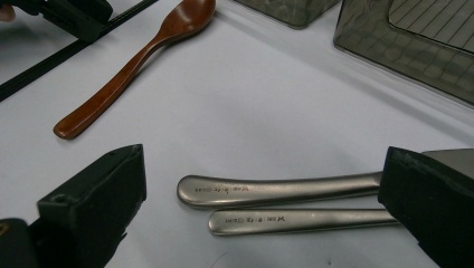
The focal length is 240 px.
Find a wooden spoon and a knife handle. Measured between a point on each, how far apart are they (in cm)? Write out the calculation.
Wooden spoon: at (188, 19), depth ≈ 21.8 cm
Knife handle: at (250, 221), depth ≈ 12.7 cm
Gap across the image ≈ 15.8 cm
Depth gap = 21.8 − 12.7 = 9.1 cm
Straight-line distance = √(gap across the image² + depth gap²) = √(15.8² + 9.1²) = 18.2 cm
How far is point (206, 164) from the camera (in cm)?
14.9
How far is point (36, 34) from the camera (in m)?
0.248
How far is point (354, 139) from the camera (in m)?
0.150
